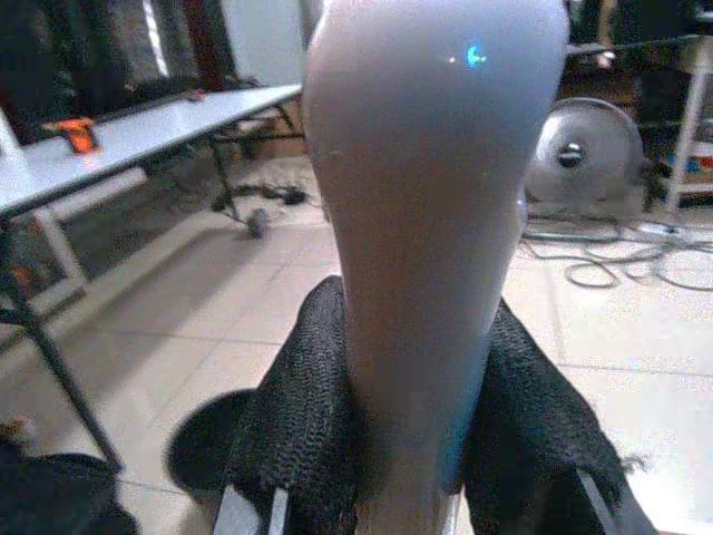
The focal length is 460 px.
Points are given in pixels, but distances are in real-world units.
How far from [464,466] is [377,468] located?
0.014m

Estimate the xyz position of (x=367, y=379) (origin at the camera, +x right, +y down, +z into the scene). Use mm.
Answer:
(1, 15, 60)

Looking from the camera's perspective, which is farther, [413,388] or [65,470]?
[65,470]

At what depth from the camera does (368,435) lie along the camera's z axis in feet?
0.214

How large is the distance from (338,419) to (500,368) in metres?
0.026

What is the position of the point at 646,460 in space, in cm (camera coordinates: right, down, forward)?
(55.9, 37.7, 89.0)

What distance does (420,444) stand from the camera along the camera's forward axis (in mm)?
64

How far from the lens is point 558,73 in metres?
0.065

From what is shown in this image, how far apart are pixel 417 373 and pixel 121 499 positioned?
45.17 inches

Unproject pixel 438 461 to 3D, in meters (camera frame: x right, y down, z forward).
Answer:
(0.011, 0.029, 0.067)

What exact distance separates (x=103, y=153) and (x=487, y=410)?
1300mm

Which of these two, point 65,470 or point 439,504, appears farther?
point 65,470

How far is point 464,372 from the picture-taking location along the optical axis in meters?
0.060

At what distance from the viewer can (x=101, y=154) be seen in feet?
3.701

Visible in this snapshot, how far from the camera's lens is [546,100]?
0.064 m

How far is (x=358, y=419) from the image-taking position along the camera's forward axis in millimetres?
64

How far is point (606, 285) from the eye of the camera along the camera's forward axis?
1381mm

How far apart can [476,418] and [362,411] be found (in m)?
0.018

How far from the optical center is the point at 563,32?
2.61 inches
